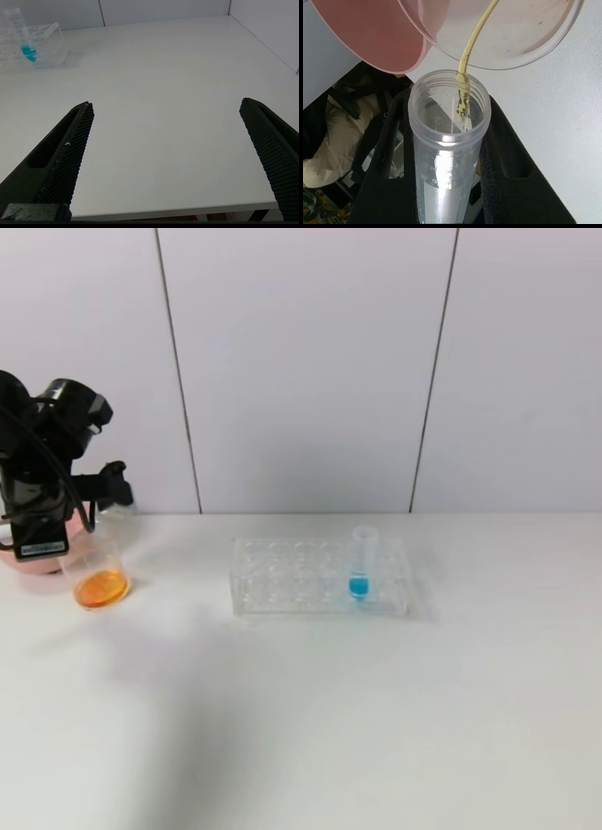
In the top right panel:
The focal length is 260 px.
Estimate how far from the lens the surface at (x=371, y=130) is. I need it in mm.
Around 1105 mm.
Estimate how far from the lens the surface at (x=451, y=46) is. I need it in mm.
Around 295 mm.
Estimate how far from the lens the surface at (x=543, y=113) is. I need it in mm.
Around 279 mm.
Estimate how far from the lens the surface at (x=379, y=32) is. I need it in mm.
Around 260 mm.
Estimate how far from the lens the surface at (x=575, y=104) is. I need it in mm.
Around 248 mm.
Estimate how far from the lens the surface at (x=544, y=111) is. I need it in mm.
Around 277 mm.
